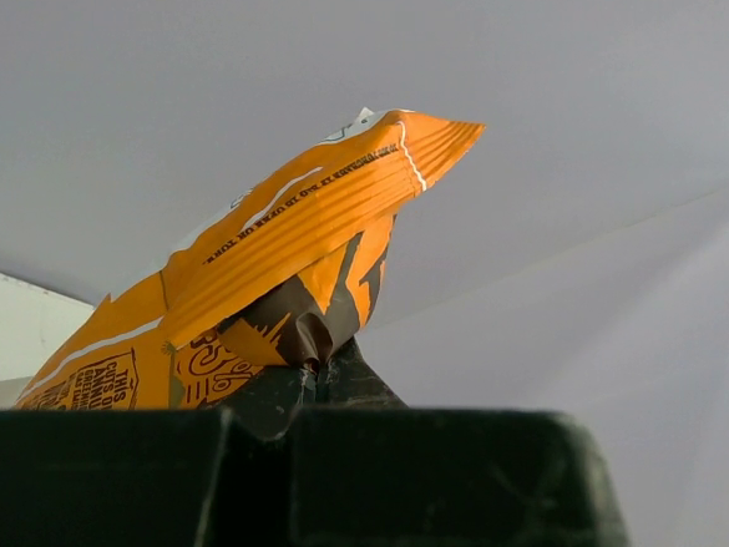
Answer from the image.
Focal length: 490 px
How far back is the spot at pixel column 385, row 370 relative to the spot at pixel column 611, row 181, as seen by the camera, in inches? Answer in JSON.
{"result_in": 9.6}
Distance of the spot at pixel column 332, row 330 from the lens, in inches? Answer in JSON.
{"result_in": 4.2}
Please determine whether the spot at pixel column 376, row 368 is closer to the camera than the spot at pixel column 656, row 62. Answer in JSON.
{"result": false}
Between the spot at pixel column 323, row 319 and the spot at pixel column 352, row 399, which is at greater depth? Answer in JSON.
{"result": "spot at pixel column 323, row 319"}
how far between the spot at pixel column 376, row 368 and the spot at pixel column 332, row 330
Give it in inches. Answer in JSON.
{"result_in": 33.3}
